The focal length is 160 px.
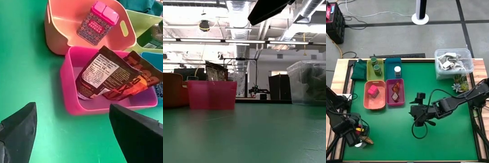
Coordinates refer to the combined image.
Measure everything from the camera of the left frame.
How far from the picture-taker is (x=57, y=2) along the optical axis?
1.198 ft

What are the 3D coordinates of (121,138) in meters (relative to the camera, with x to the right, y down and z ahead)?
(0.023, 0.034, 0.096)

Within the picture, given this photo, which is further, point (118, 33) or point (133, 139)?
point (118, 33)

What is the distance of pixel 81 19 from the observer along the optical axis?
42.4cm

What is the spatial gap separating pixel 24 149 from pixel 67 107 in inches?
8.89

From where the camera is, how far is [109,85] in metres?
0.294

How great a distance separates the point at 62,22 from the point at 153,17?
0.276 metres

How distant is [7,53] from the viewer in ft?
0.984

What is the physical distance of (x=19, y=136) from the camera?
0.070 metres

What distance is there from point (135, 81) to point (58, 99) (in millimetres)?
152

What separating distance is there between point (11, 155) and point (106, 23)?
1.145 ft

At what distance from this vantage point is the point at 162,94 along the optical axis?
0.369 meters

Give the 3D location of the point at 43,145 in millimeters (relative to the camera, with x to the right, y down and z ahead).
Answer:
(-66, 109, 261)

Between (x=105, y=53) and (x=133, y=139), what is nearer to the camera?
(x=133, y=139)

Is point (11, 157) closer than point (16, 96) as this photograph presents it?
Yes

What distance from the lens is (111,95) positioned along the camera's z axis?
35.1cm

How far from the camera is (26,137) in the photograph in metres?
0.080
